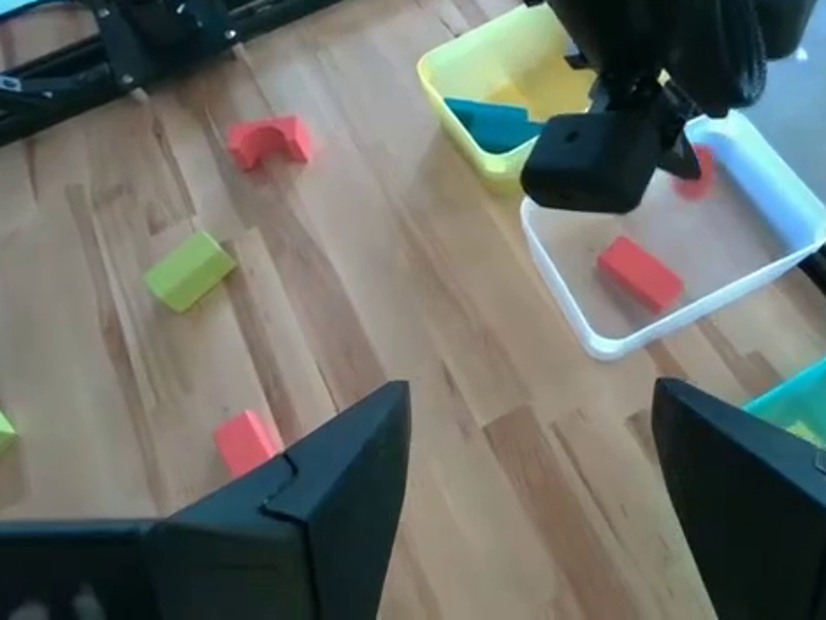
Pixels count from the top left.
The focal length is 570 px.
Judged from the camera's view, is the sentence 'the red block near 638,271 is not on the gripper's right' false or true? false
If a finger tracing straight across the picture must touch the red block near 638,271 before the yellow-green block near 197,266, does it start from the left or right? right
Which direction, left or right, do you sweep the yellow-green block near 197,266 to get it closer to the gripper, as the camera sees it? right
